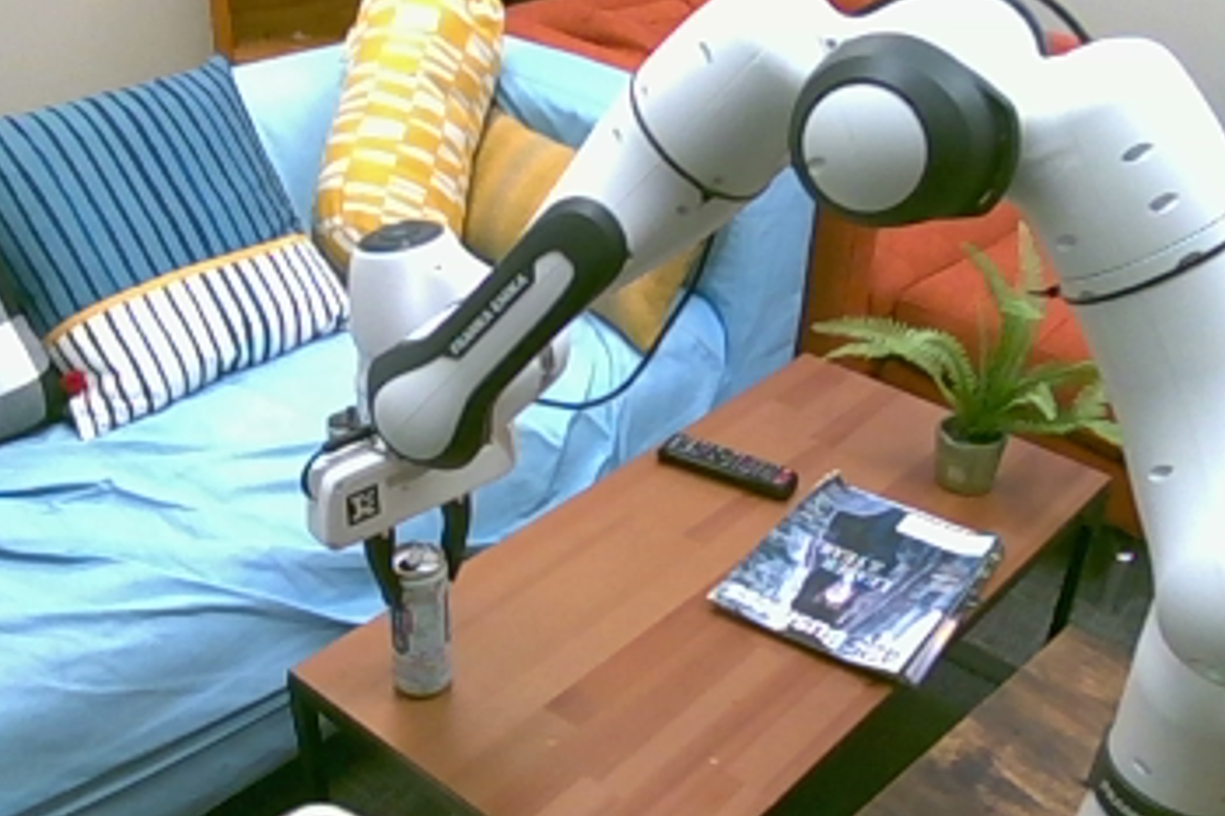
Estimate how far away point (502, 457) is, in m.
1.22
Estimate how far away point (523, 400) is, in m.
1.02
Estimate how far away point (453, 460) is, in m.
0.99
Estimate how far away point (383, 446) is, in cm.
112.8
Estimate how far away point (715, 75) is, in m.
0.82
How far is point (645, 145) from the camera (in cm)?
86.2
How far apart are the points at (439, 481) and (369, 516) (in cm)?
7.1
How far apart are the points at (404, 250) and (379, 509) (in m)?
0.23
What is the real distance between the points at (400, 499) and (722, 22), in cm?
50.1
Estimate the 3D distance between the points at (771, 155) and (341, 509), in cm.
46.9
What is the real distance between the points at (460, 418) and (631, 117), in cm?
23.5
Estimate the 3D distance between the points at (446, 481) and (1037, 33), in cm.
59.6
